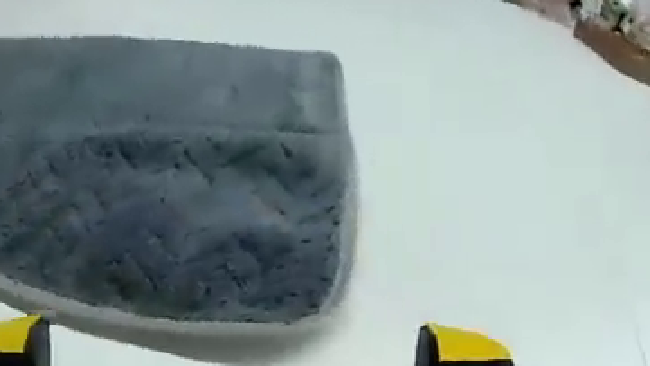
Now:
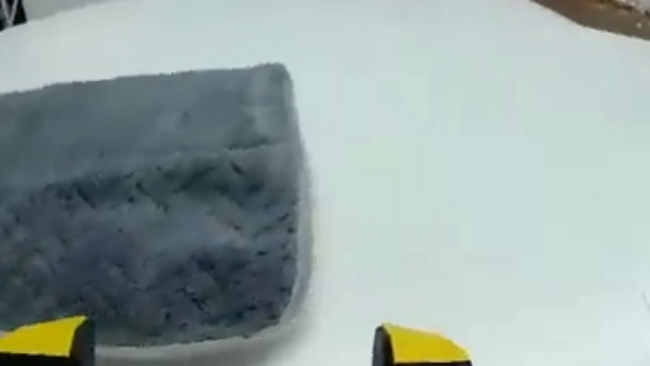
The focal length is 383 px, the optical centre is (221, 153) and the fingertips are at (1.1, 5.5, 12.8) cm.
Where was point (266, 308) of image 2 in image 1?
[306, 296]
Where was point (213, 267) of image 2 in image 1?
[256, 249]
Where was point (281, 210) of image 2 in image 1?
[328, 201]
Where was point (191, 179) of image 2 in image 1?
[240, 155]
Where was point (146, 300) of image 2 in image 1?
[186, 273]
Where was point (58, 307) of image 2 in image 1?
[88, 268]
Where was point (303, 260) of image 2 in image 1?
[345, 252]
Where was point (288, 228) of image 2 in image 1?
[334, 220]
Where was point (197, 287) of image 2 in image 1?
[238, 265]
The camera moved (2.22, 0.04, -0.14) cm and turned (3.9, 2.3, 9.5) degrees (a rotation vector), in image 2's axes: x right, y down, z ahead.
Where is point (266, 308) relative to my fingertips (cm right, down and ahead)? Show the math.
Same point in image 1: (306, 296)
Lens distortion: too large to triangulate
Estimated depth ≈ 15.1 cm
Right of the camera ≈ 1.9 cm
Down from the camera ≈ 6.6 cm
Offset = (right, down, depth) − fingertips = (1.9, 6.6, 15.1) − (1.1, 5.5, 12.8) = (0.8, 1.1, 2.3) cm
Would the fingertips close on that exact spot? no
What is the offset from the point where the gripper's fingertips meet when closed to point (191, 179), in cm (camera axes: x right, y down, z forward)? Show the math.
Same point in image 1: (240, 155)
Lens distortion: small
With the camera's turn undone = (240, 155) rotated by (-3.9, -2.3, -9.5) degrees = (227, 179)
Shift in x = 227 − 191 = 36 px
Pixels from centre = 227 − 221 = 6 px
Depth = (focal length × move right − pixels from centre × move ahead) ÷ shift = (383 × 2.22 − 6 × (-0.14)) ÷ 36 = (850.26 − (-0.84)) ÷ 36 = 851.1 ÷ 36 = 23.6 cm
Right of the camera = (x − centre x) × depth ÷ focal length = (191 − 221) × 23.6 ÷ 383 = -1.8 cm
Down from the camera = (y − centre y) × depth ÷ focal length = (179 − 153) × 23.6 ÷ 383 = 1.6 cm
Offset = (right, down, depth) − fingertips = (-1.8, 1.6, 23.6) − (1.1, 5.5, 12.8) = (-2.9, -3.9, 10.8) cm
Would the fingertips close on that exact spot? no
